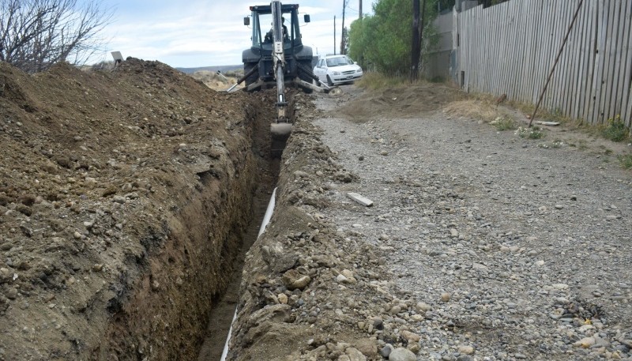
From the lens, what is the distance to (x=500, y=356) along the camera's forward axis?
333 centimetres

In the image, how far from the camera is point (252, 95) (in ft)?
53.6

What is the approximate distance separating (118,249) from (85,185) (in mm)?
1435

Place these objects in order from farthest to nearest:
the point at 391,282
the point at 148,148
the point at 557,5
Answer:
the point at 557,5 > the point at 148,148 > the point at 391,282

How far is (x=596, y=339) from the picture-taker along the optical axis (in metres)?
3.45

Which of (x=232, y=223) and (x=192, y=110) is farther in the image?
(x=192, y=110)

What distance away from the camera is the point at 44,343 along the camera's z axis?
3.75 metres

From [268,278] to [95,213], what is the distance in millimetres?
1840

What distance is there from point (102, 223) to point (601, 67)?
7569mm

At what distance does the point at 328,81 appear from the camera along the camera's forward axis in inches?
1018

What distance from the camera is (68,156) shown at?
6793 millimetres

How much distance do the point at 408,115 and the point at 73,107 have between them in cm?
742

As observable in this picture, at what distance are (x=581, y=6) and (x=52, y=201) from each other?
856 centimetres

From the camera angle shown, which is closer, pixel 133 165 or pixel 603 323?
pixel 603 323

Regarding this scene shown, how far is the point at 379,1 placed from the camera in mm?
22750

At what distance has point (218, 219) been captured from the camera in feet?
25.3

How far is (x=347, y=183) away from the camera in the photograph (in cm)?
744

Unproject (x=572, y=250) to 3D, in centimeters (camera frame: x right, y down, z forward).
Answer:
(213, 59, 478)

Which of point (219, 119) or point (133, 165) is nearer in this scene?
point (133, 165)

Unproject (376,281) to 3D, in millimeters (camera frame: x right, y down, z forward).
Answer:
(461, 771, 4379)

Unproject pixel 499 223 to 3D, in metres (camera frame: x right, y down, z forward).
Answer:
(1.78, 0.42, 5.57)

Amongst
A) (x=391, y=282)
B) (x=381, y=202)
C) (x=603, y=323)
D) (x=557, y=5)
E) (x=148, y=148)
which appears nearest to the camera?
(x=603, y=323)

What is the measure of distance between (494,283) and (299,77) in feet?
46.1
